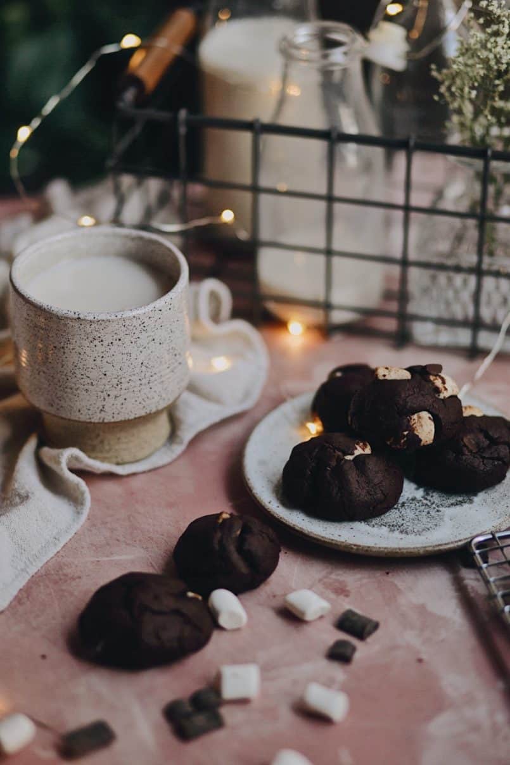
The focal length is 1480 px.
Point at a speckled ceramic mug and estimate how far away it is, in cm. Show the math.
Location: (102, 347)
Opposite edges: (95, 228), (113, 462)
Apparent size = √((113 - 95)² + (462 - 228)²) = 235 px
Actual size ≈ 11.7 cm
Depth = focal length × actual size / apparent size = 1480 × 11.7 / 235 = 73.7 cm
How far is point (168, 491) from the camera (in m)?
0.767
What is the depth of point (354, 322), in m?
0.899
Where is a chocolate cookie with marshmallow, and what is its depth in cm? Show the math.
Location: (340, 479)
Opposite edges: (283, 468), (401, 489)
Apparent size = √((401 - 283)² + (489 - 468)²) = 120 px
Actual size ≈ 5.8 cm
Depth = focal length × actual size / apparent size = 1480 × 5.8 / 120 = 71.5 cm
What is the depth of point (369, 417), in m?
0.720
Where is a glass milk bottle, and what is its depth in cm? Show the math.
Location: (305, 170)
Opposite edges: (319, 322), (322, 21)
Apparent size = √((322 - 319)² + (322 - 21)²) = 301 px
Actual size ≈ 18.1 cm
Depth = focal length × actual size / apparent size = 1480 × 18.1 / 301 = 89.0 cm
